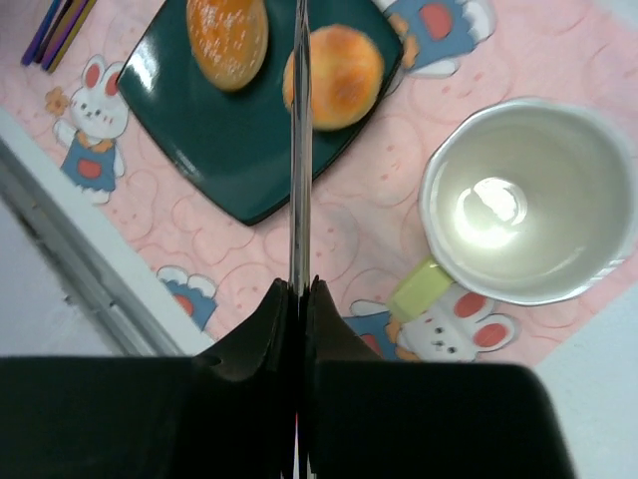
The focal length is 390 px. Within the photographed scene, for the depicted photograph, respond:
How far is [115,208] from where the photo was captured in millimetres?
353

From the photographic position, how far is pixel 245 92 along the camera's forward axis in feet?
0.975

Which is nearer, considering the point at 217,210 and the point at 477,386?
the point at 477,386

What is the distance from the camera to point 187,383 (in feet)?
0.127

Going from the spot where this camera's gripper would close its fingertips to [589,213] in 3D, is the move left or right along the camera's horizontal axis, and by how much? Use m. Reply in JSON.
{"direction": "right", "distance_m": 0.114}

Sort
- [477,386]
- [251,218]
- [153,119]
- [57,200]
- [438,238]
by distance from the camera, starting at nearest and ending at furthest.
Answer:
1. [477,386]
2. [438,238]
3. [251,218]
4. [153,119]
5. [57,200]

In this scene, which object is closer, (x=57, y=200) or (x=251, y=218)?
(x=251, y=218)

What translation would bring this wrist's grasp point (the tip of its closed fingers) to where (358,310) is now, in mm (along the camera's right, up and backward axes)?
(36, -33, -145)

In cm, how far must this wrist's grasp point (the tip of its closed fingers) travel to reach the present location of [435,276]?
6.9

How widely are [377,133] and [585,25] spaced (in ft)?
0.467

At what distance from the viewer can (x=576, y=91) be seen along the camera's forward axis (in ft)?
0.802

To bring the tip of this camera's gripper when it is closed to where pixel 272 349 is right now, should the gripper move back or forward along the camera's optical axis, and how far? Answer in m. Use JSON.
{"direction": "back", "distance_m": 0.065}

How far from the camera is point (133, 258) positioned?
1.153 ft

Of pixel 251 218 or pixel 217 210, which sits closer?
pixel 251 218

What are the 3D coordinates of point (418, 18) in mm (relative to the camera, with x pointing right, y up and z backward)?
(69, 157, -268)

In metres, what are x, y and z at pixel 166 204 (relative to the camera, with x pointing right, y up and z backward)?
(-0.132, 0.036, -0.337)

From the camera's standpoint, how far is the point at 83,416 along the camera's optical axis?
0.102ft

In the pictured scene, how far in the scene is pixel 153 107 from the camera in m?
0.312

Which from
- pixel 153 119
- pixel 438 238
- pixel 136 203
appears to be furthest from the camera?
pixel 136 203

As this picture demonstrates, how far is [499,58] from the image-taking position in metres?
0.256

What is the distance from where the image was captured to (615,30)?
0.777ft

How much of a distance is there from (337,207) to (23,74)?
0.341 metres

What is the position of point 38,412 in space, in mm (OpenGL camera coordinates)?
(-23, -14, -31)

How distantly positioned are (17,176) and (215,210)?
23.1cm

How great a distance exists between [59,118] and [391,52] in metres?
0.314

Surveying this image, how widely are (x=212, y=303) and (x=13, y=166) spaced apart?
25.9 centimetres

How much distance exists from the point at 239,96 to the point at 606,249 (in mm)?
256
